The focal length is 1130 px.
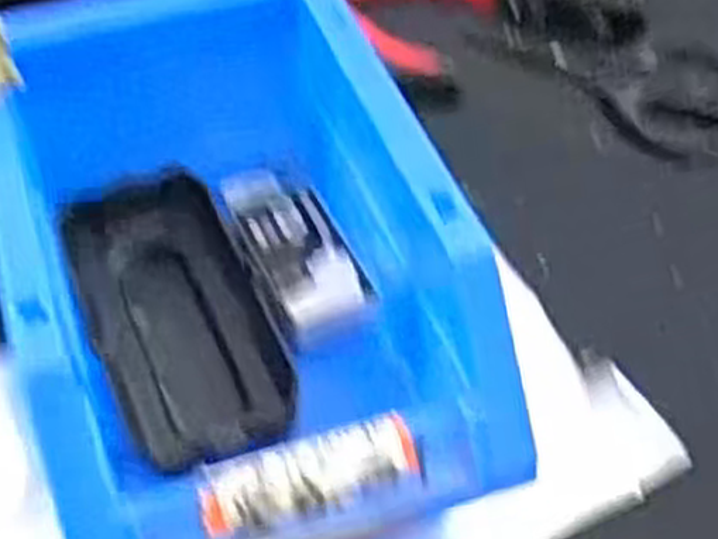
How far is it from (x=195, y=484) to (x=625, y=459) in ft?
0.466

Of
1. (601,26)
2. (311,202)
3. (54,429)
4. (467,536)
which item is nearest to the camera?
(54,429)

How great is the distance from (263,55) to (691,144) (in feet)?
0.563

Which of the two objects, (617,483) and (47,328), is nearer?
(47,328)

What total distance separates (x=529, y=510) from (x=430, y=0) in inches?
9.40

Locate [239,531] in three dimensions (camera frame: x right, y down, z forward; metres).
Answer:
(-0.031, 0.067, 0.287)

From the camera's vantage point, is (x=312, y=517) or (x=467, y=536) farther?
(x=467, y=536)

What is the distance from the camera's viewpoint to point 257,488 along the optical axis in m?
0.289

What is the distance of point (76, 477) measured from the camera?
274mm

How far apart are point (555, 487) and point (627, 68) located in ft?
0.636

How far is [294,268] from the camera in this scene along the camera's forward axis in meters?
0.366

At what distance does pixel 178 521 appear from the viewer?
281 mm

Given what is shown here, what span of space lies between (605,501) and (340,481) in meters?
0.096

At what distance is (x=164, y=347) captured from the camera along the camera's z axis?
364 mm

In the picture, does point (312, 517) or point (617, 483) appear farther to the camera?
point (617, 483)

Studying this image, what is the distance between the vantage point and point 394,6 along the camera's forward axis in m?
0.488

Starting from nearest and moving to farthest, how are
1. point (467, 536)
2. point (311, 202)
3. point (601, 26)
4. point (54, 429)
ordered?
point (54, 429), point (467, 536), point (311, 202), point (601, 26)

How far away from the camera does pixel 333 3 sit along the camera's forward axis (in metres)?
0.366

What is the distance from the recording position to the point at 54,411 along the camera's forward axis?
0.275 metres

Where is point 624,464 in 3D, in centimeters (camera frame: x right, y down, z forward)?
(8.2, 6.0, 35.2)

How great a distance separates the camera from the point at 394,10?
48.8 cm

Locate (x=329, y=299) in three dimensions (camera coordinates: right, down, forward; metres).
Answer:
(-0.010, 0.010, 0.364)

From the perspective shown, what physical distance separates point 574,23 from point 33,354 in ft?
0.951
